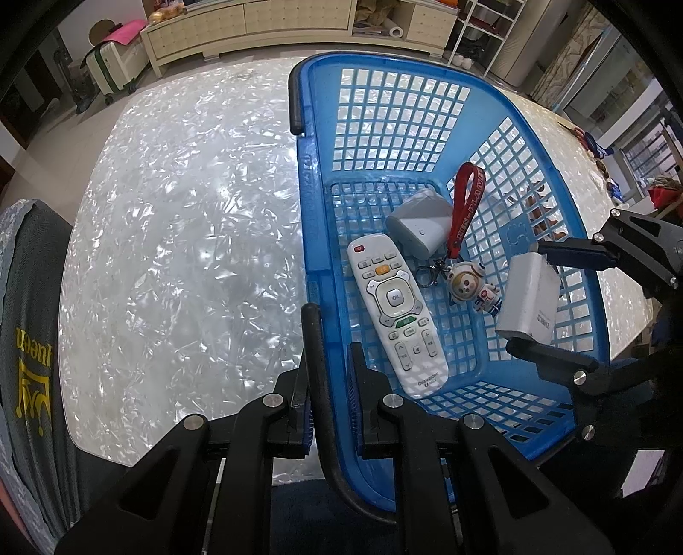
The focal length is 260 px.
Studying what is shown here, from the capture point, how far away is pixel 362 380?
0.287 ft

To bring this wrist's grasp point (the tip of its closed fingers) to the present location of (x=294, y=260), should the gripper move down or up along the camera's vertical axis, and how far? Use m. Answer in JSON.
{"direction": "up", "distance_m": 0.056}

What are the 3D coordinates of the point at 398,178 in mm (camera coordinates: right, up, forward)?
(67, 114, 265)

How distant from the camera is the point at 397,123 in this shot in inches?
7.99

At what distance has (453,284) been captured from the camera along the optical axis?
0.21 m

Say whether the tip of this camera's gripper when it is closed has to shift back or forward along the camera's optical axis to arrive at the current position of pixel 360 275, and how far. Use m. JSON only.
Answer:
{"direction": "forward", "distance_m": 0.080}

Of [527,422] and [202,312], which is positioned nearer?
[527,422]

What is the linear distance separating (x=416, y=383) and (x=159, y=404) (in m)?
0.24

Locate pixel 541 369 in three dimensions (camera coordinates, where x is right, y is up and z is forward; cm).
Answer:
(15.0, -6.3, 14.0)

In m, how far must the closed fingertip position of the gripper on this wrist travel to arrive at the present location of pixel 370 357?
0.09

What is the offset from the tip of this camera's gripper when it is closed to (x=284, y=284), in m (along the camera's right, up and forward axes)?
(-0.047, 0.033, 0.100)

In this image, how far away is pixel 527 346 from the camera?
5.90 inches

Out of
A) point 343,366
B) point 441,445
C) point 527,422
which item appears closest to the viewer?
point 441,445

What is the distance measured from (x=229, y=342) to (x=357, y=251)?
0.14 m

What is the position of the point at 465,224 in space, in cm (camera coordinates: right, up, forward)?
(11.0, 5.0, 20.2)

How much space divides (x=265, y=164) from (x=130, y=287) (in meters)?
0.20

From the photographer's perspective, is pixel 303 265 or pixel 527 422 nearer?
pixel 527 422

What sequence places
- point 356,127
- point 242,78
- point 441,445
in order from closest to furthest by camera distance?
point 441,445
point 356,127
point 242,78

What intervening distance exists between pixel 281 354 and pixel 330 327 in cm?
13.1

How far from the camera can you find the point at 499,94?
14.7 centimetres

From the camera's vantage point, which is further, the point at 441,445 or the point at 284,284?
the point at 284,284

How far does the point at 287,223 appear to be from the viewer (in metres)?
0.25

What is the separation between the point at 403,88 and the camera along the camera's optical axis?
0.17 metres

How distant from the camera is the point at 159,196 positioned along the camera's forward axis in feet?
0.80

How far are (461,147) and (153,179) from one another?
356 millimetres

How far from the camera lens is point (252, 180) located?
0.839 ft

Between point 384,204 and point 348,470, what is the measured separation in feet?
0.76
